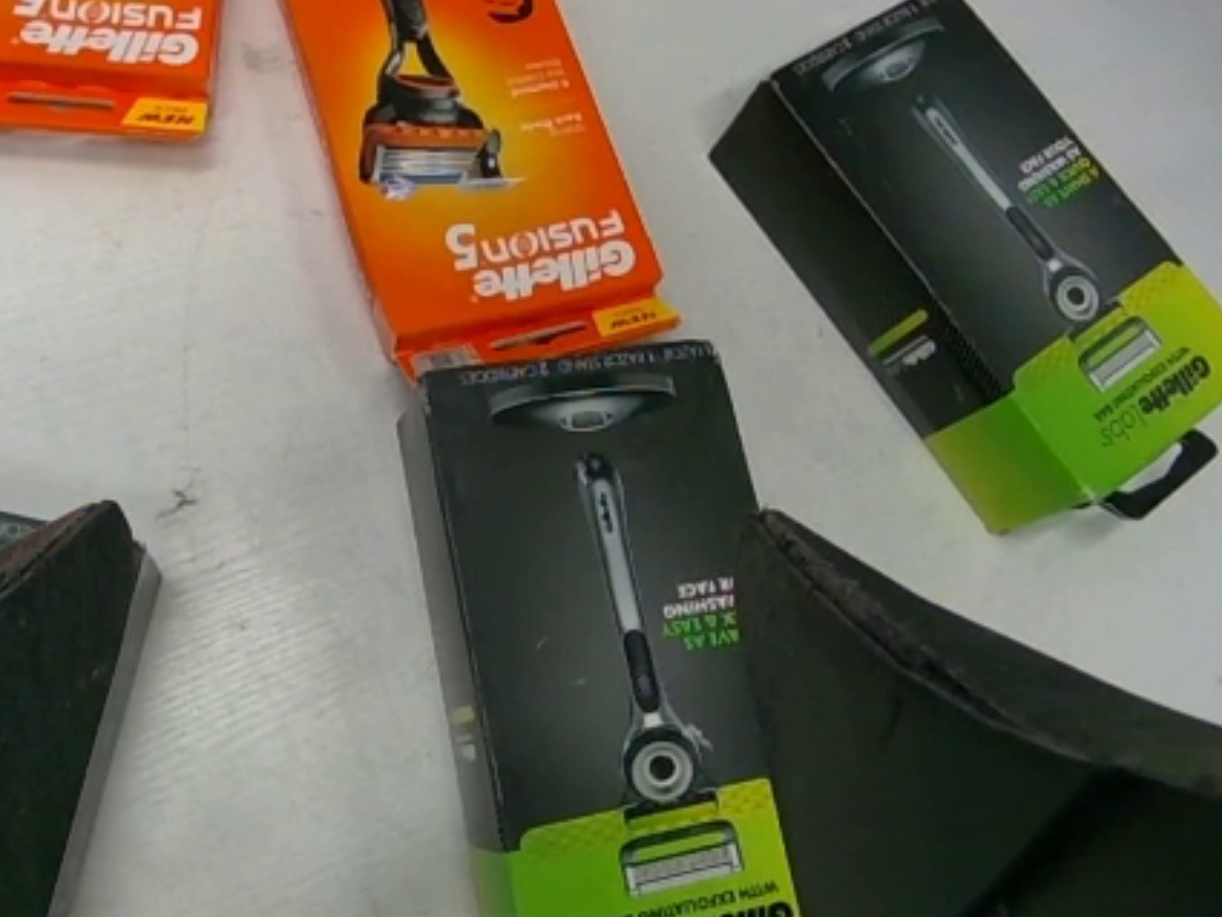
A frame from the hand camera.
Prompt: Suppose the image is cut in two down the middle and only the left piece is saved. Is the black-and-lime pack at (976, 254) in the saved piece?
Response: no

Prompt: If this photo were rotated a quarter turn anticlockwise, which part would the black-and-lime pack end up in, bottom or top?
Response: top

